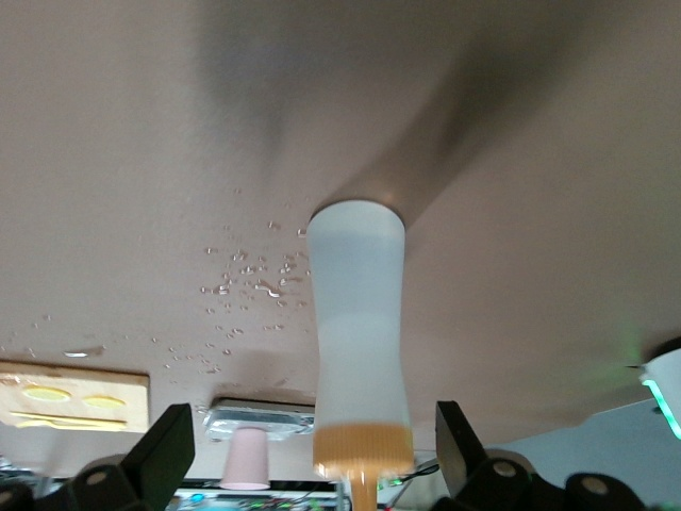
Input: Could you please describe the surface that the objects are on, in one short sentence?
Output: The objects are on a plain, pale surface with clear droplets scattered over part of it.
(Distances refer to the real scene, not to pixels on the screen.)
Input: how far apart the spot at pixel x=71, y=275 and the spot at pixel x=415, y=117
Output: Approx. 313mm
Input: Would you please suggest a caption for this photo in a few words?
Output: Gripper facing a white, orange-ended container
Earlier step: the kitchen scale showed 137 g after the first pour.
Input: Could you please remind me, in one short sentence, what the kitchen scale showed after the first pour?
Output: The kitchen scale showed 137 g after the first pour.
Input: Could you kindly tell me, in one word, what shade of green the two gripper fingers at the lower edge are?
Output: Black
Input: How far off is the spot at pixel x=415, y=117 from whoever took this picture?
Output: Approx. 219mm
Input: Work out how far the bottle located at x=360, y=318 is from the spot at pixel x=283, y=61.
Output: Approx. 142mm
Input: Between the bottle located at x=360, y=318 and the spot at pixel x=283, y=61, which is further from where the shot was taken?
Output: The bottle located at x=360, y=318
